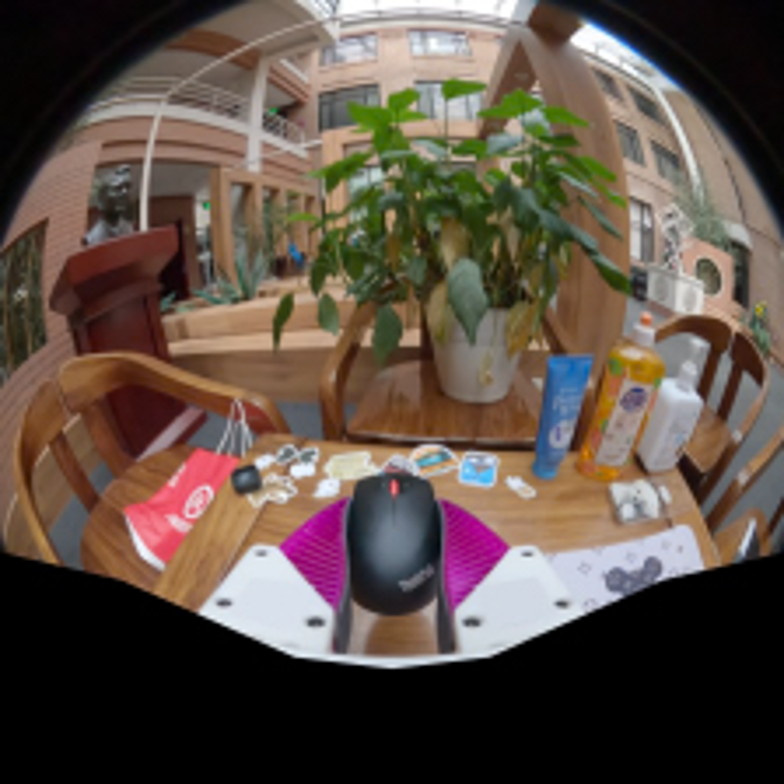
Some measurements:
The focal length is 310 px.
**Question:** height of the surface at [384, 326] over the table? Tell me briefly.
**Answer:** The surface at [384, 326] is 8.1cm above the table.

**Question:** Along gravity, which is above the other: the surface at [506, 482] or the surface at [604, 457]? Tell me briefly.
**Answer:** The one that's higher is the surface at [604, 457].

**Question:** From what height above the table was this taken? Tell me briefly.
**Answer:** The lens's height over the table is 27.2cm.

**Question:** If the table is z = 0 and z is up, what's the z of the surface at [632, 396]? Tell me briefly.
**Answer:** Relative to the table, the height of the surface at [632, 396] is 12.9cm.

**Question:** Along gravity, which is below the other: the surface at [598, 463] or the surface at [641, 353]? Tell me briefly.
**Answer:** Of the surface at [598, 463] and the surface at [641, 353], the surface at [598, 463] is lower.

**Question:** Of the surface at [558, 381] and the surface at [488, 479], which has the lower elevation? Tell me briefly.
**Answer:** The one that's lower is the surface at [488, 479].

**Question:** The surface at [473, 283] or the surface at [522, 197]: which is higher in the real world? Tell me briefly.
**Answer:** The one that's higher is the surface at [522, 197].

